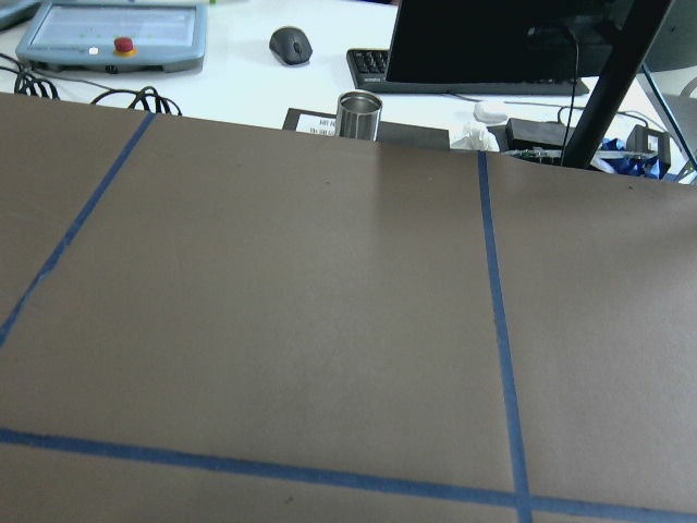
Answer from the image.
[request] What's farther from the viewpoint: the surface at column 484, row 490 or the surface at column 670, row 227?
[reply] surface at column 670, row 227
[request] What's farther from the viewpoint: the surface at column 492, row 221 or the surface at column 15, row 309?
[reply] surface at column 492, row 221
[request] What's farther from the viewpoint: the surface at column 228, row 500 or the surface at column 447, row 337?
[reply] surface at column 447, row 337
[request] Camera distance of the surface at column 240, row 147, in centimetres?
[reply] 58
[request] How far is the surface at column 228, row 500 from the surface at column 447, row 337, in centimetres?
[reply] 21
